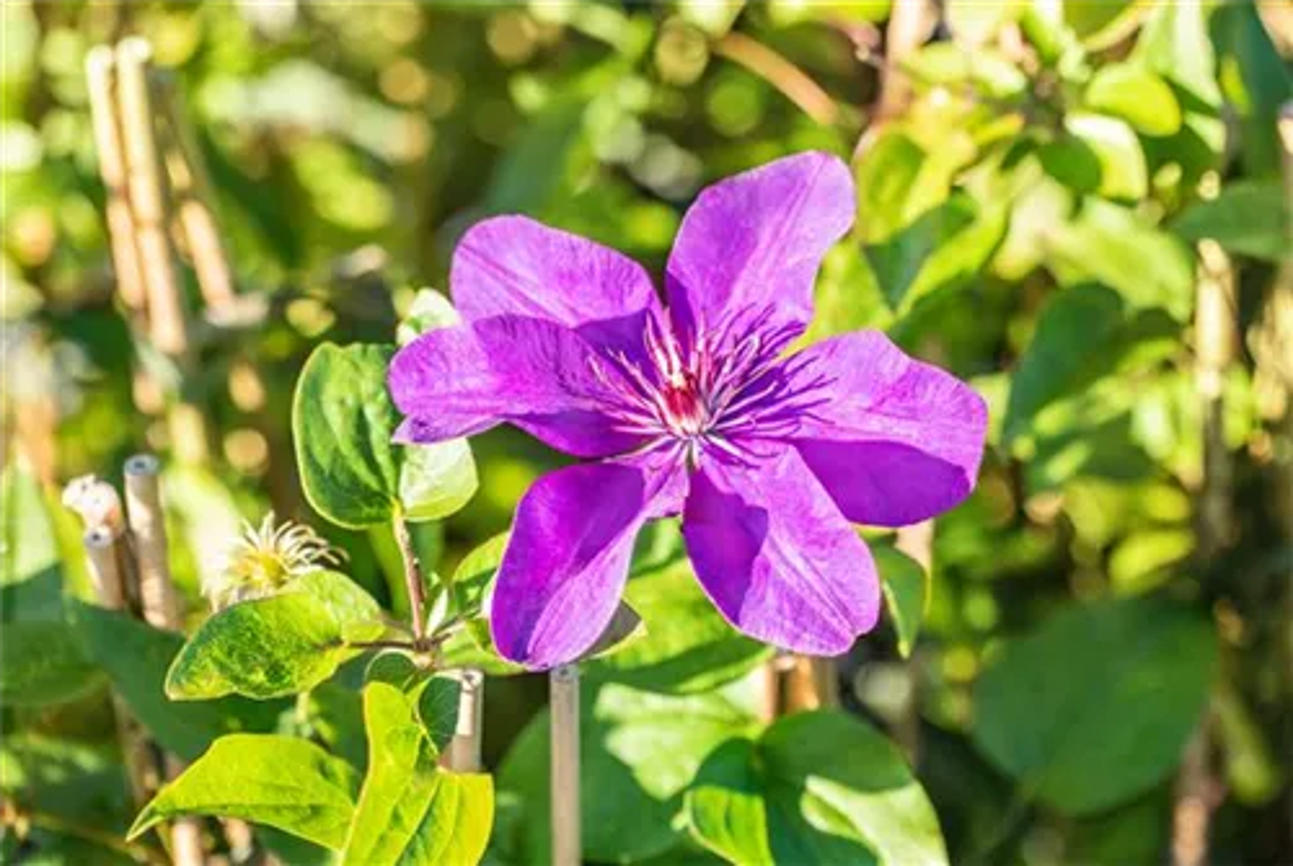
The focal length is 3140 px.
Could you tell me whether the green leaf seen at (x=1097, y=701) would fit into a gap 35 millimeters wide? Return a boolean.
=> false
Give your best guess for how wide the wooden stake seen at (x=148, y=200) is.
=> 9 millimeters
Does the width of the purple clematis flower exceed 60 millimeters? Return a boolean.
=> true
Which one's further back, the green leaf seen at (x=1097, y=701) or the purple clematis flower?
=> the green leaf
Actual length of the flower center, please.
=> 45 millimeters
